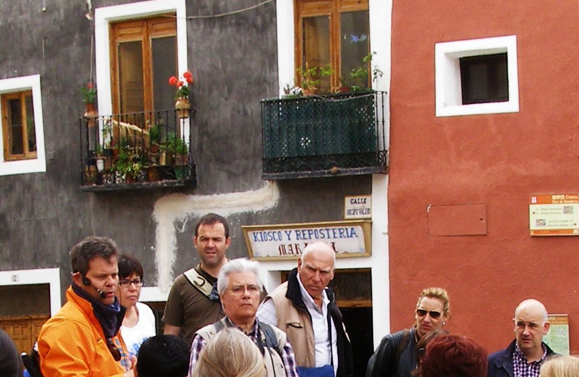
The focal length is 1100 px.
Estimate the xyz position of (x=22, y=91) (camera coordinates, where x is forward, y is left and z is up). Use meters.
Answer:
(15.86, 3.81, 1.39)

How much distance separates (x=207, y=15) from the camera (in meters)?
14.0

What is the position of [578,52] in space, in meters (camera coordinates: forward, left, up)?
(11.66, -3.08, 1.46)

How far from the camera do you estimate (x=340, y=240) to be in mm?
12962

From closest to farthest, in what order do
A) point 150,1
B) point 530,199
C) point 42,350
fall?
point 42,350
point 530,199
point 150,1

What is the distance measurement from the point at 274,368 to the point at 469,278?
22.8 ft

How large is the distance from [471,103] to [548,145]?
3.93 feet

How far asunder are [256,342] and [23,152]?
11.0 m

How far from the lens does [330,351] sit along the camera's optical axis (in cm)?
656

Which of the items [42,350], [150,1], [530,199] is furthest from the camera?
[150,1]

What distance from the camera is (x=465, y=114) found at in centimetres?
1230

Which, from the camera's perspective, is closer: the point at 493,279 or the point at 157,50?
the point at 493,279

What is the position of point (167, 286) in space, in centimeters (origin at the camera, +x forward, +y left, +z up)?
(1424, 158, -127)

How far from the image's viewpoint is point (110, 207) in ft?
48.7

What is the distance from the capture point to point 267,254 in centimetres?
1357

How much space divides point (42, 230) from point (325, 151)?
4811 millimetres

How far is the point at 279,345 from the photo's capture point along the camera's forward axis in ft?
18.8

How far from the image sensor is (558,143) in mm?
11744

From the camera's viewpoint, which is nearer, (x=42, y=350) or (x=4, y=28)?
(x=42, y=350)

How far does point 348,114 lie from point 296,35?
143cm

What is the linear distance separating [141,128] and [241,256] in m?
2.19

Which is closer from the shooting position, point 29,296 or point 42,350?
point 42,350

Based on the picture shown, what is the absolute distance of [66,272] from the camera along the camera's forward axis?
15.3 m
